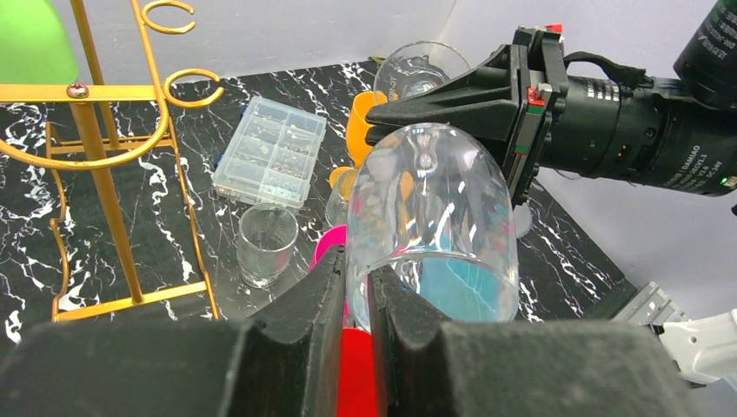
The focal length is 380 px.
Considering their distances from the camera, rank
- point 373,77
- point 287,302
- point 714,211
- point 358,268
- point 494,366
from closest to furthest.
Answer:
point 494,366 < point 287,302 < point 358,268 < point 714,211 < point 373,77

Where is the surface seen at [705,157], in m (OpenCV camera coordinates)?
(0.183, -0.029, 0.197)

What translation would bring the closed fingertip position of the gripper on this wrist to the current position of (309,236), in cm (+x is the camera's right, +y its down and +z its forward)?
(-7.7, 2.0, 42.5)

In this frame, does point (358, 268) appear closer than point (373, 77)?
Yes

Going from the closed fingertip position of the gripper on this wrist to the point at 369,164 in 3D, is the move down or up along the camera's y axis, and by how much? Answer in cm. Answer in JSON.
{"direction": "up", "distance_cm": 3.9}

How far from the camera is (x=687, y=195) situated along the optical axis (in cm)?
64.2

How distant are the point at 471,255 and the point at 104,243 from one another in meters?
0.51

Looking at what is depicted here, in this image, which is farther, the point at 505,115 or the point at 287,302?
the point at 505,115

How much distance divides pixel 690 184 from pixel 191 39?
0.69 metres

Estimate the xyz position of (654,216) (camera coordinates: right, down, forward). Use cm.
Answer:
(54.8, 0.9, 69.4)

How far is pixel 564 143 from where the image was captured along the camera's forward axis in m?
0.21

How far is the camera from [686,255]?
676mm

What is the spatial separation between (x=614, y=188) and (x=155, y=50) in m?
0.88

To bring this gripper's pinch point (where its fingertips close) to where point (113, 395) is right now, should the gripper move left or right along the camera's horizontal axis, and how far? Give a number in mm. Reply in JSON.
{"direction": "left", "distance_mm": 18}

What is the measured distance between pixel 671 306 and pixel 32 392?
94.4 cm

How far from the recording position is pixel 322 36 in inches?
30.65

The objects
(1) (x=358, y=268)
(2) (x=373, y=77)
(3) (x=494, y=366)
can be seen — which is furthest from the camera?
(2) (x=373, y=77)

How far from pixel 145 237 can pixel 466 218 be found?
19.28 inches

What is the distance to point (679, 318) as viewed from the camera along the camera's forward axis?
2.322 feet

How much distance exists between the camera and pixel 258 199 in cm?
54.9

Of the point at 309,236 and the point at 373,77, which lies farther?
the point at 373,77

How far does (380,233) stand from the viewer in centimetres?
13.5

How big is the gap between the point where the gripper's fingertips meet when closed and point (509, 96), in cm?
12.5

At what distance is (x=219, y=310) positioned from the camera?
0.47 m

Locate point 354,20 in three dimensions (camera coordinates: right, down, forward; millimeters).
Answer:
(-16, -405, 790)

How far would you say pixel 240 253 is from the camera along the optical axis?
0.44 meters

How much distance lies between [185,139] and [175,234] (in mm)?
180
